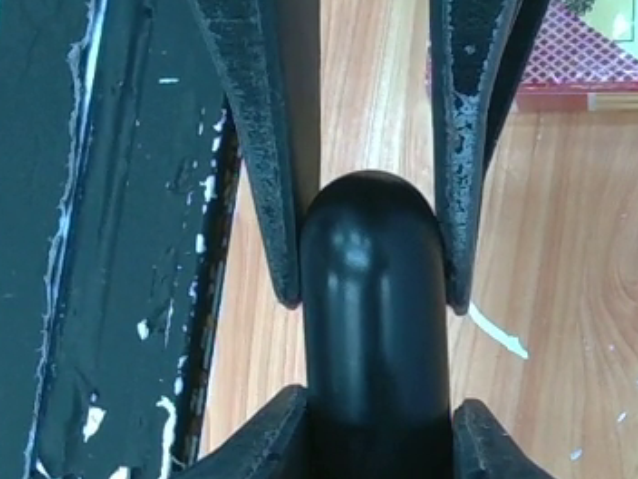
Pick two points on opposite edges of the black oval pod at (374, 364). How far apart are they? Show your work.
Physical span ≈ 2.3 cm
Endpoints: (309, 368), (446, 360)
Apparent span = √((446 − 309)² + (368 − 360)²) = 137 px
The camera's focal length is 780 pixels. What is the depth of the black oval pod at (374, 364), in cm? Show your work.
Depth = focal length × physical span / apparent span = 780 × 2.3 / 137 = 13.1 cm
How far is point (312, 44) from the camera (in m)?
0.148
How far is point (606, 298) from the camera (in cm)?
28.0
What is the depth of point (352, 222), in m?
0.125
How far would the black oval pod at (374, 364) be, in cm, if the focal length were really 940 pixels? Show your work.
Depth = focal length × physical span / apparent span = 940 × 2.3 / 137 = 15.8 cm
